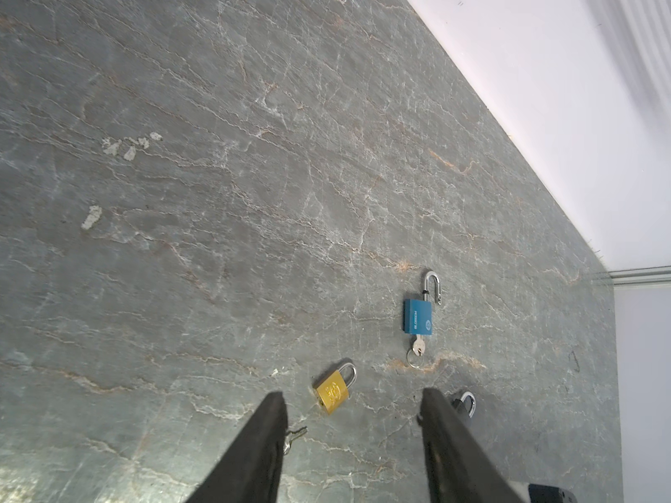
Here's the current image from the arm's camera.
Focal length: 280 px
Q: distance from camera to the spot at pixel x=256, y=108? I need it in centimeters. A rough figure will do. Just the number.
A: 26
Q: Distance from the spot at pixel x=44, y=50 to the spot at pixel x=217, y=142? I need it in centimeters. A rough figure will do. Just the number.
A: 11
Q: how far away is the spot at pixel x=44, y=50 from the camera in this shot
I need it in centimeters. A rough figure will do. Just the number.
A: 19
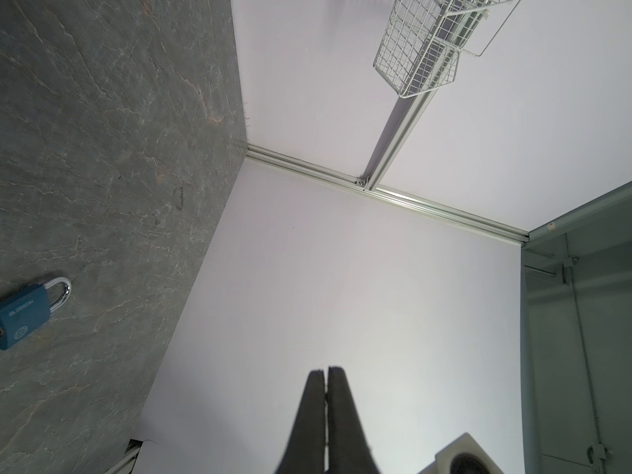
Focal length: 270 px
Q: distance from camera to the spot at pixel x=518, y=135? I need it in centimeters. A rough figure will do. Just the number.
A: 58
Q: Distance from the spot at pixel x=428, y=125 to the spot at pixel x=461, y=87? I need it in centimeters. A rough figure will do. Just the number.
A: 10
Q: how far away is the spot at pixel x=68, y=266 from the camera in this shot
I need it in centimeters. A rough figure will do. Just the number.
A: 27
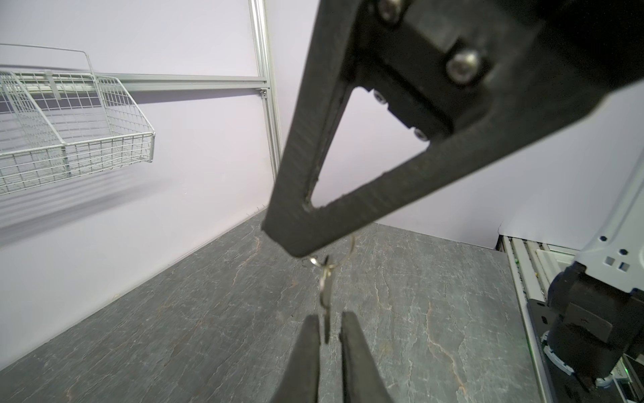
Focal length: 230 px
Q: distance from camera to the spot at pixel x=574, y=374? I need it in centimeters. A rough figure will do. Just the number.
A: 29
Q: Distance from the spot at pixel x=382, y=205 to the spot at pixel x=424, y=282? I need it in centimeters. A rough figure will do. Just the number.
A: 48
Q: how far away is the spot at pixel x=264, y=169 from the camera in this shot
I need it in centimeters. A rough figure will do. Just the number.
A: 84
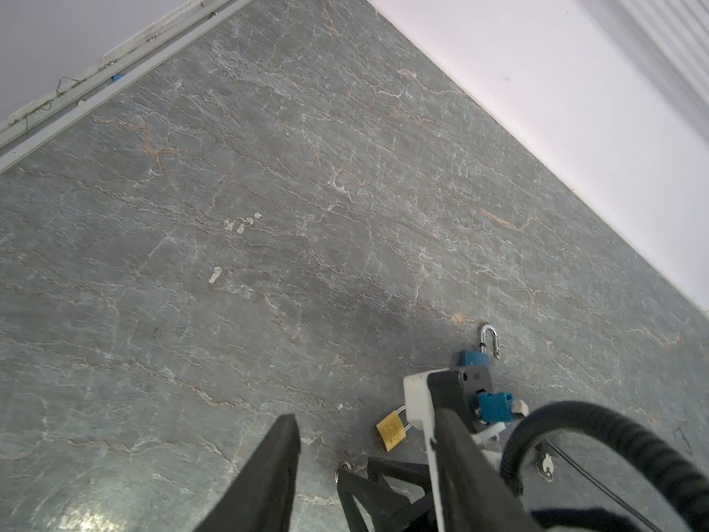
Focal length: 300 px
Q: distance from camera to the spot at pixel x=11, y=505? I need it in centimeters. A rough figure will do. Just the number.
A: 19
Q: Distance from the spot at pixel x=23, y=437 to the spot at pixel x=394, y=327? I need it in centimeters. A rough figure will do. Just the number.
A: 29
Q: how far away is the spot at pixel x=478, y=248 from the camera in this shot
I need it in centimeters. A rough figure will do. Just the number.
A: 41
